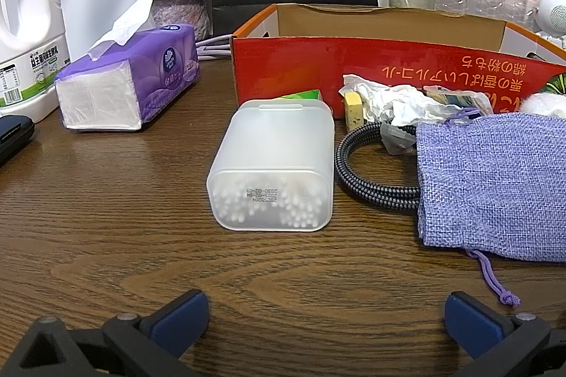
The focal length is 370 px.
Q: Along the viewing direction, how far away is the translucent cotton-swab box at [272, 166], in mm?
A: 177 mm
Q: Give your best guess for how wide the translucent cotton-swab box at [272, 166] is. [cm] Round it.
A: 6 cm
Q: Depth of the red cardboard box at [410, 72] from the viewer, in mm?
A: 272 mm
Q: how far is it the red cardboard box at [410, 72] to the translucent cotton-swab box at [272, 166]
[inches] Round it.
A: 6 in
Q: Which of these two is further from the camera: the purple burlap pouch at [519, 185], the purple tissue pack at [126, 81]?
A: The purple tissue pack
